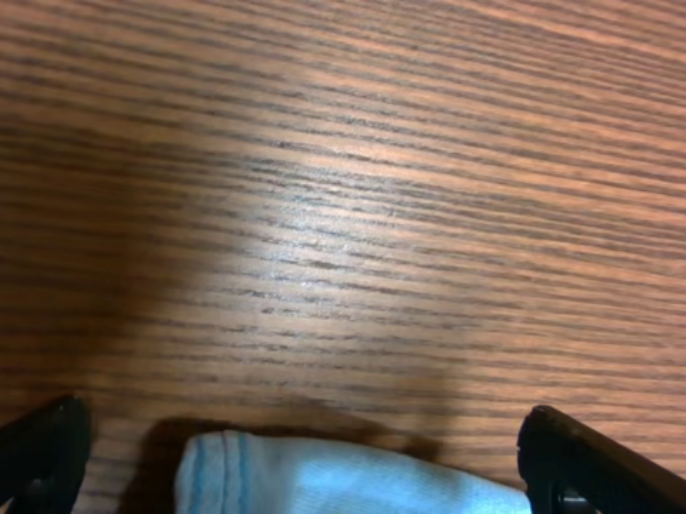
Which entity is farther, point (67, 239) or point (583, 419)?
point (583, 419)

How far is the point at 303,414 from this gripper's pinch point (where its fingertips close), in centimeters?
1.5

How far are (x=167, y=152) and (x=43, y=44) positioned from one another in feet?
0.103

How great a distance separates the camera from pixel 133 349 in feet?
0.319

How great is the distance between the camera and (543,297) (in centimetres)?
12.7

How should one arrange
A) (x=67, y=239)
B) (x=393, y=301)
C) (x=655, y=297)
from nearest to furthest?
(x=67, y=239) → (x=393, y=301) → (x=655, y=297)

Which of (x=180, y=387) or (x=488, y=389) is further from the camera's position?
(x=488, y=389)

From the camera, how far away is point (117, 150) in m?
0.093

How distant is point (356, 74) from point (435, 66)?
0.020 m

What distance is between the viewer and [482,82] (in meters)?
0.116

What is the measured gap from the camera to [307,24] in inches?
4.05

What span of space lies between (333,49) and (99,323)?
79 millimetres

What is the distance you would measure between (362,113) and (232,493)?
8.9 cm

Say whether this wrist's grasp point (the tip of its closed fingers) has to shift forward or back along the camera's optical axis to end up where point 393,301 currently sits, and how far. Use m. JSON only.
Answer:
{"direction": "forward", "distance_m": 0.019}

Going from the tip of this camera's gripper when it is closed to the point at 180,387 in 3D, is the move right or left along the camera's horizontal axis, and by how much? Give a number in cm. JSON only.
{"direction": "left", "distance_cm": 2.8}

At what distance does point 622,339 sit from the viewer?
0.135m

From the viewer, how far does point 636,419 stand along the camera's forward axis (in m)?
0.139

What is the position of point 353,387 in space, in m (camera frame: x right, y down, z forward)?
(0.002, 0.032, 0.113)

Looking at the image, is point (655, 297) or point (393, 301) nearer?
point (393, 301)

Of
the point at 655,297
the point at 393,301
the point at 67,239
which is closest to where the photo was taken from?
the point at 67,239

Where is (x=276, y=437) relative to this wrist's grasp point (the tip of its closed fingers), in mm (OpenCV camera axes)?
(-7, 8, 12)

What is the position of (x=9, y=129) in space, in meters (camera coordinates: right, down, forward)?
(-0.067, -0.026, 0.087)

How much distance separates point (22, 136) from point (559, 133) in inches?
4.94

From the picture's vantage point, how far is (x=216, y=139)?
0.099 meters

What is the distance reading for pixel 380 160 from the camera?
4.34 inches

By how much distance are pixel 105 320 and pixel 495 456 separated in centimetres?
10.4

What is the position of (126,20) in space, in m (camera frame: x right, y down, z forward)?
(-0.045, -0.049, 0.092)
